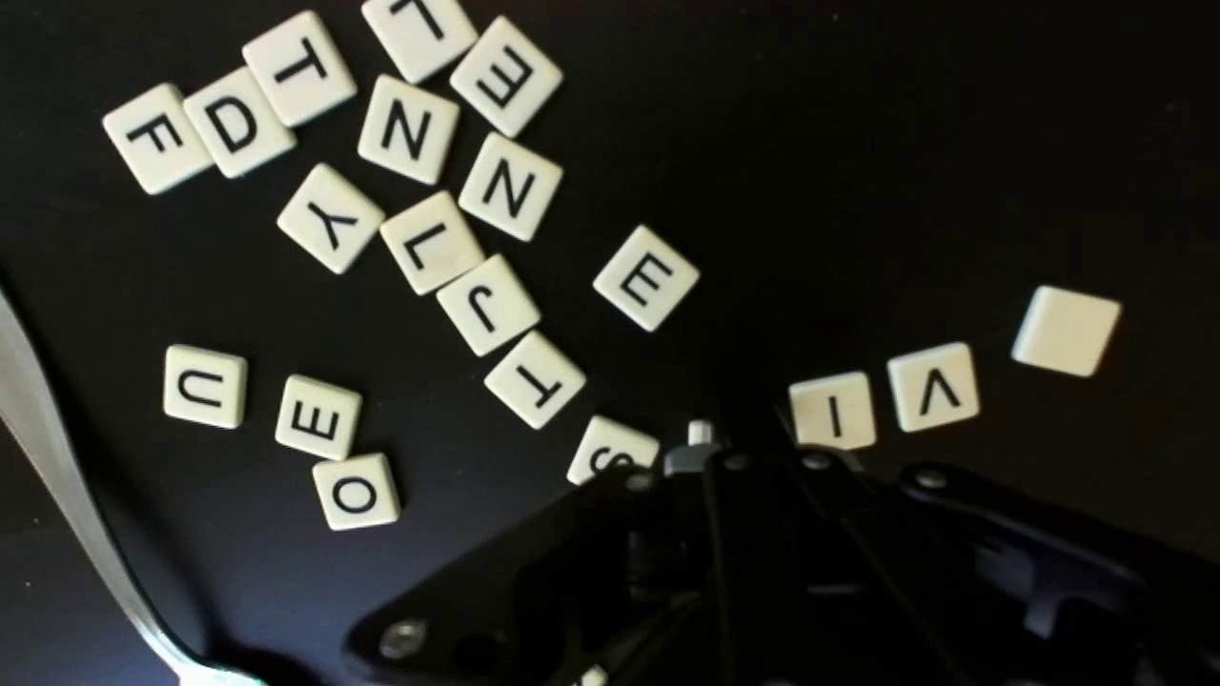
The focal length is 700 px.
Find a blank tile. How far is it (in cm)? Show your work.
Location: (1066, 332)
Opposite edges: (1022, 321), (1109, 341)
Span in pixels = sqrt((1109 - 1022)^2 + (341 - 321)^2) = 89 px
Real span: about 2.1 cm
Distance = focal length * real span / span in pixels = 700 * 2.1 / 89 = 16.5 cm
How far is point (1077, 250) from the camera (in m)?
0.162
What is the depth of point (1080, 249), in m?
0.162
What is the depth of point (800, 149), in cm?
15.8
